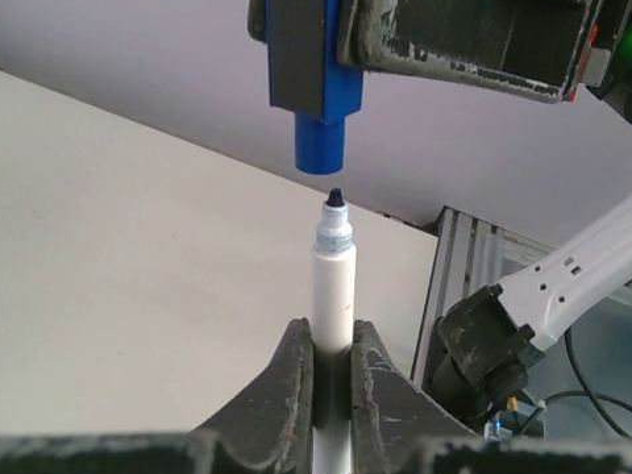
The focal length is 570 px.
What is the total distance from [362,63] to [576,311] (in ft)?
1.452

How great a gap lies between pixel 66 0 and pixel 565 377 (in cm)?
80.0

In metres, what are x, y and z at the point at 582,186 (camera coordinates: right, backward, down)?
(0.356, -0.741, -0.068)

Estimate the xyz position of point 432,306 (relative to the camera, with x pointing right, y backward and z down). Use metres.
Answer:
(0.141, -0.676, 0.084)

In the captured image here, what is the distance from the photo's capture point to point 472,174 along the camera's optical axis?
776mm

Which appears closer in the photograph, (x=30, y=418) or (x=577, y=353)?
(x=30, y=418)

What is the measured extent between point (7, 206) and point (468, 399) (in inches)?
21.19

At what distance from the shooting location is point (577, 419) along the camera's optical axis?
1.999 feet

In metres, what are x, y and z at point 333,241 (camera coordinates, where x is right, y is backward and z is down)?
(0.004, -0.112, 0.001)

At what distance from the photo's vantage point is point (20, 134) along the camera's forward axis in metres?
0.733

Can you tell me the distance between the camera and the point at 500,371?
48.9 centimetres

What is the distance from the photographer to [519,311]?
479mm

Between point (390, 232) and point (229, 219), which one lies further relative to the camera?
point (390, 232)

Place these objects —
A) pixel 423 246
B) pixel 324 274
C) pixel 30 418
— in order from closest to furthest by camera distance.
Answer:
1. pixel 324 274
2. pixel 30 418
3. pixel 423 246

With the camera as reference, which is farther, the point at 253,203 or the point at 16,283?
the point at 253,203

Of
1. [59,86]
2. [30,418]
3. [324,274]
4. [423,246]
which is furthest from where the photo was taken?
[59,86]

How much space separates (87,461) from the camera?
34 mm

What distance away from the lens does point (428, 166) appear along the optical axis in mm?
786

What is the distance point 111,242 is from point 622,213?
51.6 cm

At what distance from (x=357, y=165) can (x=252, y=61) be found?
0.657 feet

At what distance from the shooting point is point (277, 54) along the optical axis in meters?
0.090

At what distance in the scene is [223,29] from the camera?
744 millimetres

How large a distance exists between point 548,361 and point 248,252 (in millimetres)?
385
